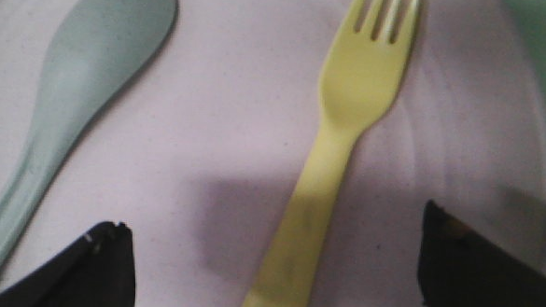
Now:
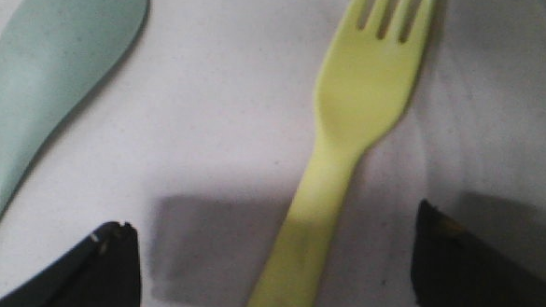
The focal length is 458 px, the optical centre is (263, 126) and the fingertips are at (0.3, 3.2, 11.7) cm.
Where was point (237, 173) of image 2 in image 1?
[252, 153]
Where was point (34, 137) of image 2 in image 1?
[78, 120]
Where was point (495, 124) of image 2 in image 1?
[469, 111]
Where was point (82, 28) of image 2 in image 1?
[121, 29]
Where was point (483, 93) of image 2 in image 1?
[460, 86]
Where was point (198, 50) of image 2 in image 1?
[218, 50]
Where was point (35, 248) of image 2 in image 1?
[75, 218]
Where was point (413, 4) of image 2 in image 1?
[401, 11]
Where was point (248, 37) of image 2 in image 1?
[261, 39]
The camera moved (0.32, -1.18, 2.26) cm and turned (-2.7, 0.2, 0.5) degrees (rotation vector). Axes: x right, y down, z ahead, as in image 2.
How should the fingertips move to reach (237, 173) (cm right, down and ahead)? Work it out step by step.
Same point in image 1: (252, 153)
Lens distortion: small
Without the rotation = (252, 153) rotated by (2.7, -0.2, -0.5) degrees = (251, 131)
Shift in y = 131 − 173 = -42 px
Pixels from centre = 131 − 126 = 5 px
Depth = (focal length × move down − pixels from centre × move ahead) / shift = (458 × (-1.18) − 5 × 2.26) / (-42) = (-540.44 − 11.3) / (-42) = -551.74 / (-42) = 13.1 cm
Right of the camera = (x − centre x) × depth / focal length = (237 − 263) × 13.1 / 458 = -0.7 cm
Down from the camera = (y − centre y) × depth / focal length = (173 − 126) × 13.1 / 458 = 1.3 cm
From the fingertips = (right, down, depth) − fingertips = (-0.7, 1.3, 13.1) − (0.3, 3.2, 11.7) = (-1.0, -1.9, 1.4) cm
Between the fingers? no
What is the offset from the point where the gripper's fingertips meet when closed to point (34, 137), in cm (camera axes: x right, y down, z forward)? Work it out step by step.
Same point in image 1: (78, 120)
Lens distortion: small
Without the rotation = (78, 120) rotated by (2.7, -0.2, -0.5) degrees = (76, 100)
Shift in x = 76 − 34 = 42 px
Pixels from centre = 76 − 263 = -187 px
Depth = (focal length × move right − pixels from centre × move ahead) / shift = (458 × 0.32 − (-187) × 2.26) / 42 = (146.56 − (-422.62)) / 42 = 569.18 / 42 = 13.6 cm
Right of the camera = (x − centre x) × depth / focal length = (34 − 263) × 13.6 / 458 = -6.8 cm
Down from the camera = (y − centre y) × depth / focal length = (137 − 126) × 13.6 / 458 = 0.3 cm
From the fingertips = (right, down, depth) − fingertips = (-6.8, 0.3, 13.6) − (0.3, 3.2, 11.7) = (-7.1, -2.9, 1.9) cm
Between the fingers? no
